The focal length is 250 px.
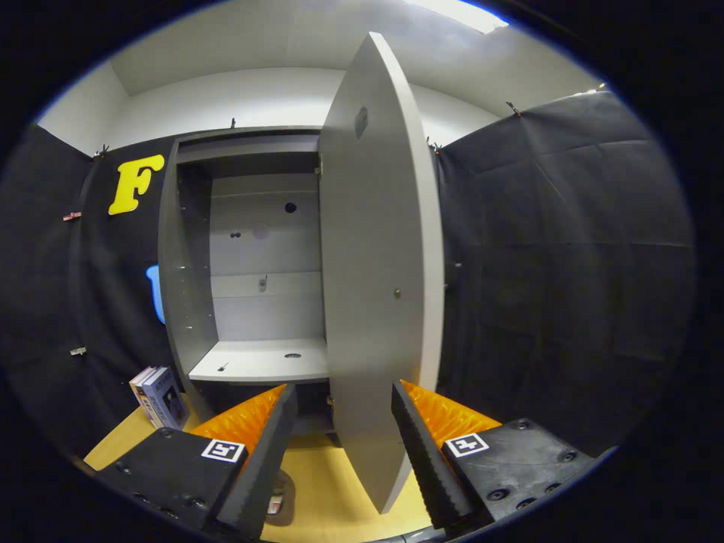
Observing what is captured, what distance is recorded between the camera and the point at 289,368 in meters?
0.47

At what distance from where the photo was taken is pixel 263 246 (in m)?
0.68

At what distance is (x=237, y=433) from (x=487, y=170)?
3.793 feet

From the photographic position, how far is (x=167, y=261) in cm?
36.6

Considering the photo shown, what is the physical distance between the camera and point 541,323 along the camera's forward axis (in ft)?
2.25

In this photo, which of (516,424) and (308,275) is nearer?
(516,424)

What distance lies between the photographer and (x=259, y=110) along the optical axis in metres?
0.85

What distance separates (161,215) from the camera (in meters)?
0.35

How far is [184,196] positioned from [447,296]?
113.5 centimetres

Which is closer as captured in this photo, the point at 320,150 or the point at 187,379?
the point at 187,379

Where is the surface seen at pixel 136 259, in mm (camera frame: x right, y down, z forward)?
(-817, -66, 622)

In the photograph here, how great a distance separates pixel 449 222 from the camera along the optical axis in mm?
1129

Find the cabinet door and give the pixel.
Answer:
(378,302)

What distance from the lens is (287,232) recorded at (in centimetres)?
69.5

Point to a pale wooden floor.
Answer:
(321, 490)

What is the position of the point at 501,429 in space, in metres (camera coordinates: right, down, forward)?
(0.059, 0.071, 0.067)

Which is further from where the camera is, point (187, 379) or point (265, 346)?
point (265, 346)

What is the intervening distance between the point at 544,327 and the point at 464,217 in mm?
644

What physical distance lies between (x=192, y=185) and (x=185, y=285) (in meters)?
0.29
